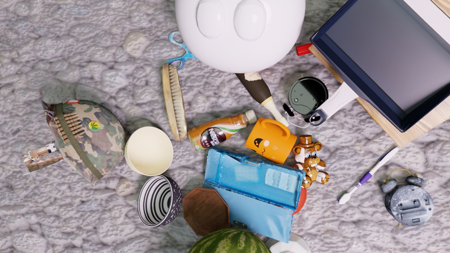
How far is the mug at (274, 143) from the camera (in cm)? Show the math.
Edges: (252, 129), (291, 150)
Actual size ≈ 10.1 cm
Size in the image = √((291 − 252)² + (150 − 129)²) = 44 px
Focal length ≈ 320 px
Distance from the camera = focal length × actual size / size in the image = 320 × 10.1 / 44 = 73.5 cm
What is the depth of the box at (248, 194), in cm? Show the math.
Edges: (204, 182), (296, 207)
Actual size ≈ 22.2 cm
Size in the image = √((296 − 204)² + (207 − 182)²) = 95 px
Distance from the camera = focal length × actual size / size in the image = 320 × 22.2 / 95 = 74.8 cm
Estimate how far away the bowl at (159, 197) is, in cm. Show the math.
Edges: (160, 174), (159, 226)
Actual size ≈ 12.4 cm
Size in the image = √((160 − 159)² + (226 − 174)²) = 52 px
Distance from the camera = focal length × actual size / size in the image = 320 × 12.4 / 52 = 76.3 cm
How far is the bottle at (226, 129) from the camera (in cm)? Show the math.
Edges: (190, 142), (256, 115)
Actual size ≈ 17.0 cm
Size in the image = √((256 − 190)² + (142 − 115)²) = 71 px
Distance from the camera = focal length × actual size / size in the image = 320 × 17.0 / 71 = 76.6 cm
